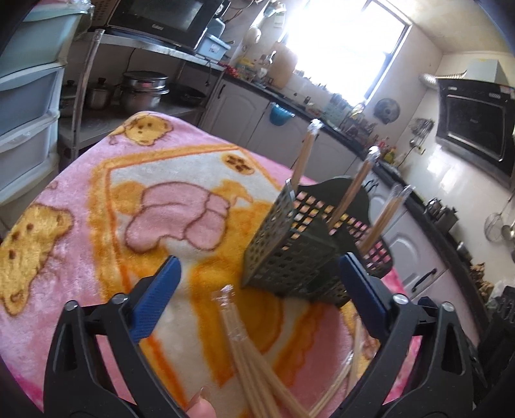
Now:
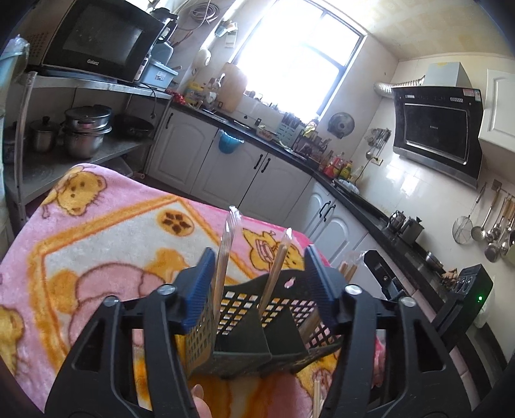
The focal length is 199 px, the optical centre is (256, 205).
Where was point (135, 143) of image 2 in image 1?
[188, 109]
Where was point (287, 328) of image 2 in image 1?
[344, 242]
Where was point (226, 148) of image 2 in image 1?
[277, 120]
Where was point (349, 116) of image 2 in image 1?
[395, 103]
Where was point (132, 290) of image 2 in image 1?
[198, 204]
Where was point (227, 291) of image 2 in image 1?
[300, 191]
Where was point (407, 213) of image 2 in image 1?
[444, 202]
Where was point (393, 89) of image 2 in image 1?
[437, 80]
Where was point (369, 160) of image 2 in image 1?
[412, 149]
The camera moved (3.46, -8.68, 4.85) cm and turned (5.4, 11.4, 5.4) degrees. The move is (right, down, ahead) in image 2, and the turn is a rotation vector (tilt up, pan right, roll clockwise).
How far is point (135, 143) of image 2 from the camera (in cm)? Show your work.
Match in image 1: (188, 109)
Lens distortion: too large to triangulate
Depth: about 103.3 cm
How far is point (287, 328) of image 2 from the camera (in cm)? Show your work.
Match in image 1: (344, 242)
Lens distortion: too large to triangulate
Depth: about 20.7 cm
